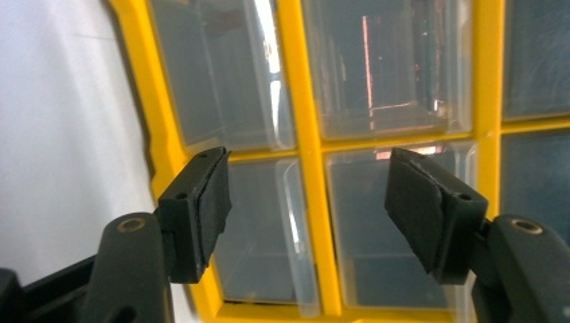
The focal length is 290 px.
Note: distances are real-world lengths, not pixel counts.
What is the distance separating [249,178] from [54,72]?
118 mm

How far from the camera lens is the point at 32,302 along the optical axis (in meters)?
0.059

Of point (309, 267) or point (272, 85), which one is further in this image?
point (309, 267)

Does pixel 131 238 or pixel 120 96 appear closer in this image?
pixel 131 238

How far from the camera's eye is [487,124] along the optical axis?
0.491 feet

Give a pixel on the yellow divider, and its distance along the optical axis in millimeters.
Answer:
[316,202], 183 millimeters

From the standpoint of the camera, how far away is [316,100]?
0.561 feet

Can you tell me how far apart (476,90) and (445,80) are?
16mm

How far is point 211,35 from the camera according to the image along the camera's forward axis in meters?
0.171

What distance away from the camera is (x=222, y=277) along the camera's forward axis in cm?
22.3

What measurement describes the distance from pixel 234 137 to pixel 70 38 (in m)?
0.103

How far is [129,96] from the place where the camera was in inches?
7.57

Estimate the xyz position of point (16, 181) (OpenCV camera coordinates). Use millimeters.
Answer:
(-116, 8, 126)

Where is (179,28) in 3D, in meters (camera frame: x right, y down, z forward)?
(-0.063, -0.080, 0.175)

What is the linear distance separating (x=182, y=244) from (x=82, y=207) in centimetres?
11.4

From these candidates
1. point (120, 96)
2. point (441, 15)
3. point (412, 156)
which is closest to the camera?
point (412, 156)

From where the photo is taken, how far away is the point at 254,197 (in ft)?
0.637

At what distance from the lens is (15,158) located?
12.7 cm
